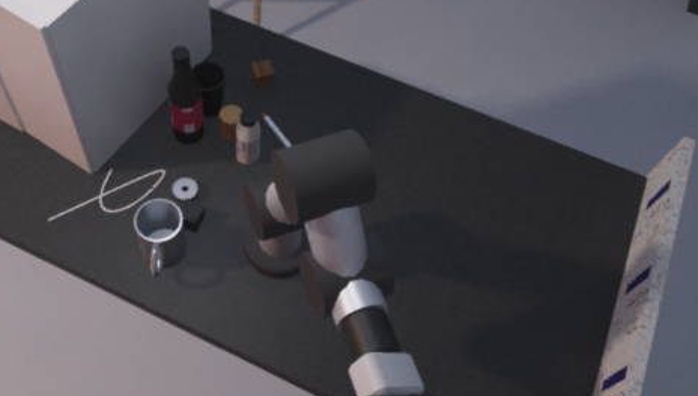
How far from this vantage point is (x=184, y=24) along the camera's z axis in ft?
4.22

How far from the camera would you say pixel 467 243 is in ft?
4.28

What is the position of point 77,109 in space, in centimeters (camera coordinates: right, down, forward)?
(-44.9, -14.8, 111.1)

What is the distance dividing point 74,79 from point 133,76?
165 mm

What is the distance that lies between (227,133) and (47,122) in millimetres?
333

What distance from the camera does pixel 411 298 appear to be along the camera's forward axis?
1.24 meters

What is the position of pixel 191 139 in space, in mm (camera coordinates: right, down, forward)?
(-302, -113, 1317)

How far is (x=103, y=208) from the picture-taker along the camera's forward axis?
1234 mm

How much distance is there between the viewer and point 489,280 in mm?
1274

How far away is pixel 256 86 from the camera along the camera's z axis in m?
1.41

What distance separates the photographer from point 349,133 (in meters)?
0.86

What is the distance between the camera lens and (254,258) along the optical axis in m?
1.19

